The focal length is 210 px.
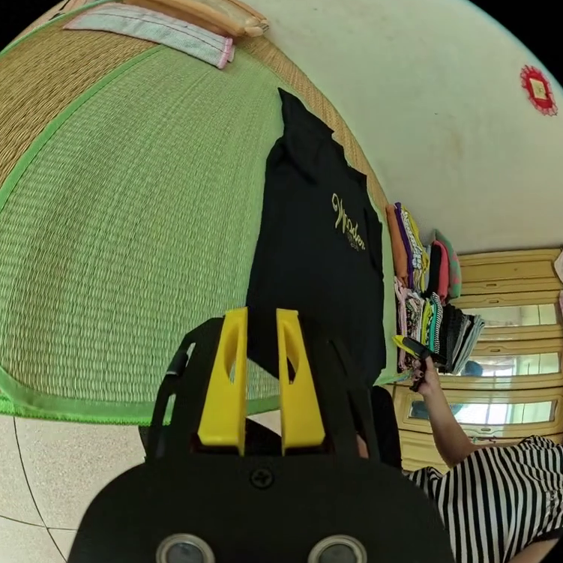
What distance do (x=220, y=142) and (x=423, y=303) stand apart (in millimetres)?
1218

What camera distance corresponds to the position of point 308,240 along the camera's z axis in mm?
411

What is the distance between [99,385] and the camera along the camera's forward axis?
11.8 cm

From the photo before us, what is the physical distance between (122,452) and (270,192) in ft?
3.212

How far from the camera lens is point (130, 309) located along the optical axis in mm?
157

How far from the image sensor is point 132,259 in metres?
0.166

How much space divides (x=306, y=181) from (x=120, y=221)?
0.396 meters

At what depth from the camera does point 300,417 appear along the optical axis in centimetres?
6.2

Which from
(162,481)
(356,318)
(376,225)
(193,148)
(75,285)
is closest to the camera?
(162,481)

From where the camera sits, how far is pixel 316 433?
57 millimetres

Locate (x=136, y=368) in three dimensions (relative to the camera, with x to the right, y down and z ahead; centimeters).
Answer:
(-12.9, 7.3, 14.7)

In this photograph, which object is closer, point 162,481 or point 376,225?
point 162,481

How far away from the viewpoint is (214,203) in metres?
0.255

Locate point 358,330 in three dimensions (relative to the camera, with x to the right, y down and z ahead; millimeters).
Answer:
(217, 129, 557)

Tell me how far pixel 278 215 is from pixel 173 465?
347 mm

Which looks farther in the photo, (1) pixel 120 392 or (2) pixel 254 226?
(2) pixel 254 226

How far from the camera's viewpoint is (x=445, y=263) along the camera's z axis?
4.515 feet

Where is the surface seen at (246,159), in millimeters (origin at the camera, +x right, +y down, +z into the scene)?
(-53, -204, 320)

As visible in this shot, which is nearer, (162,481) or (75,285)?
(162,481)

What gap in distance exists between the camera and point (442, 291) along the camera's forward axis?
4.411ft

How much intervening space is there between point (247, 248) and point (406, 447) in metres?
2.226

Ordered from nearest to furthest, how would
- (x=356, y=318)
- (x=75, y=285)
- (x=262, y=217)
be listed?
(x=75, y=285) < (x=262, y=217) < (x=356, y=318)

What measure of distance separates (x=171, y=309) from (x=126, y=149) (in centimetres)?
18.7
